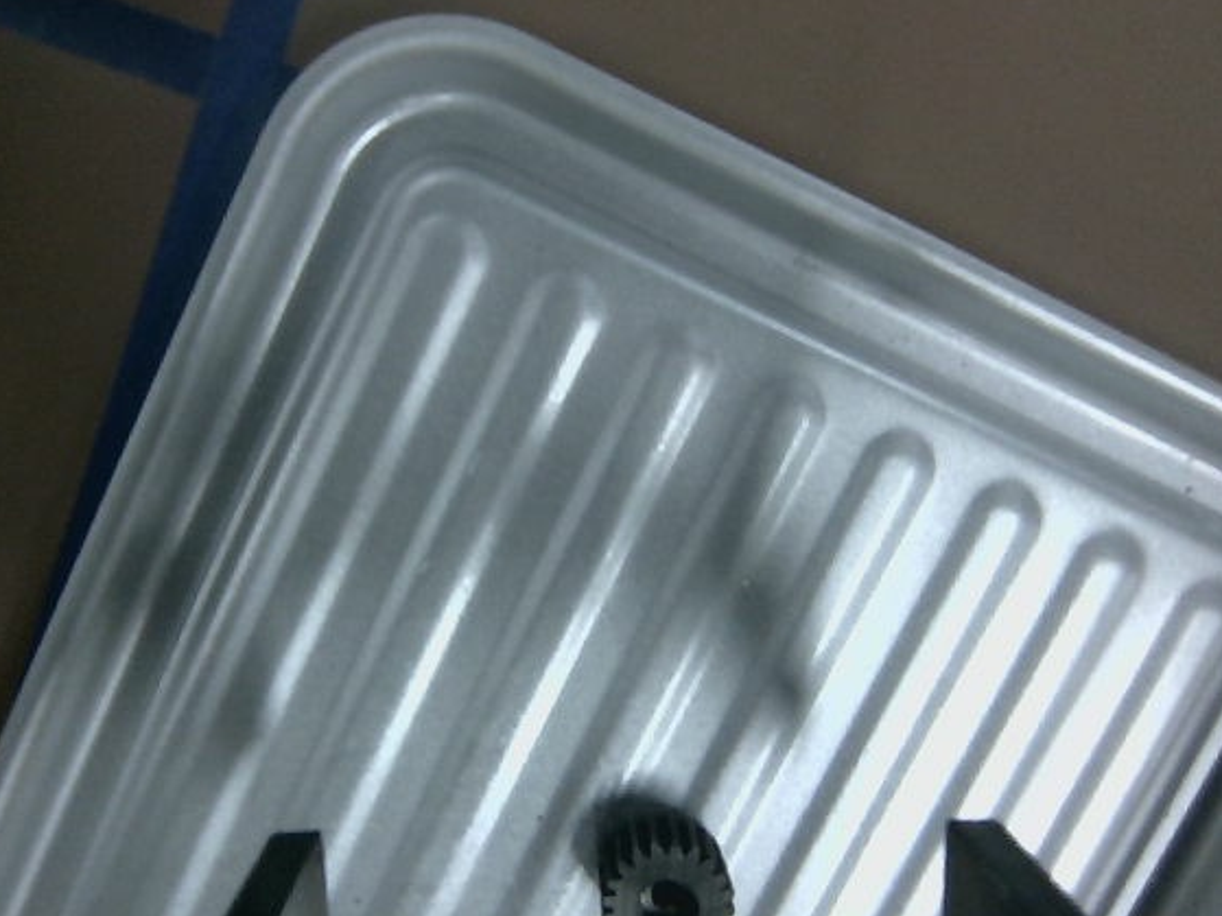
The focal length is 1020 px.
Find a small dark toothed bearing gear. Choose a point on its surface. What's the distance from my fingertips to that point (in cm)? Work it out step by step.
Where the fingertips would meet: at (627, 849), depth ≈ 16.0 cm
Small dark toothed bearing gear: at (663, 875), depth ≈ 16.5 cm
Ahead = object depth - fingertip depth = 16.5 - 16.0 = 0.5 cm
Right of the fingertips ≈ 0.6 cm
Down from the fingertips ≈ 0.6 cm
Total distance = √(ahead² + right² + down²) = √(0.5² + 0.6² + 0.6²) = 1.0 cm
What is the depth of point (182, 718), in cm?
16.7
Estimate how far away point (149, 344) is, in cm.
16.1
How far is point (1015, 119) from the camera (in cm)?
16.2
